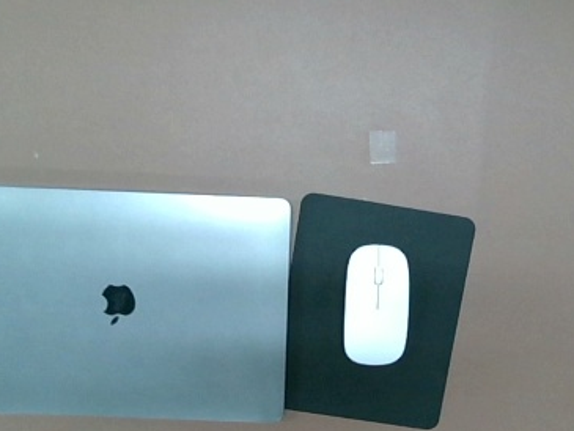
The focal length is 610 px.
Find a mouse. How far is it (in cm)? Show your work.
Position in the image: (376, 305)
Opposite edges: (375, 365), (379, 244)
Span in the image = √((379 − 375)² + (365 − 244)²) = 121 px
True span ≈ 11.1 cm
Distance from the camera = focal length × true span ÷ span in the image = 610 × 11.1 ÷ 121 = 56.0 cm
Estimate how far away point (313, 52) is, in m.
0.543
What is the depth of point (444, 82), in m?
0.548
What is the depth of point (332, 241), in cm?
56.1
